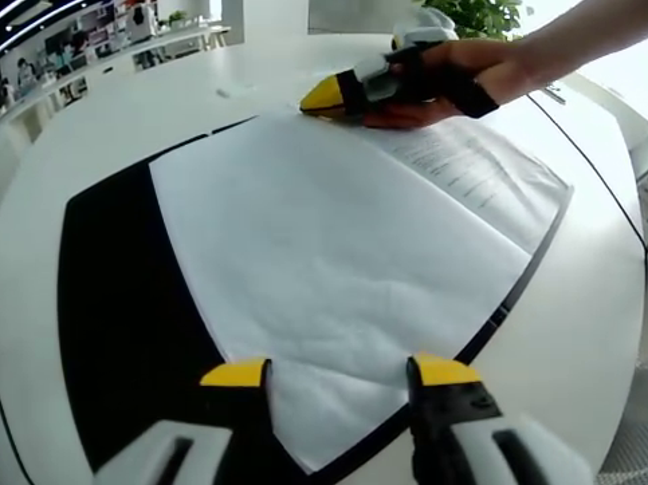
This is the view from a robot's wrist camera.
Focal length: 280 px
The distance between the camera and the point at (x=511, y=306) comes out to 14.5 centimetres.
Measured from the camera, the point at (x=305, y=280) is 15.7 centimetres away.
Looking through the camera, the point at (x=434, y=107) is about 24.3 centimetres away.
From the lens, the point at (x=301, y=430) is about 10.4 centimetres away.
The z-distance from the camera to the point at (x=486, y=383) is 11.6 centimetres.
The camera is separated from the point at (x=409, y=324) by 13.8 centimetres.
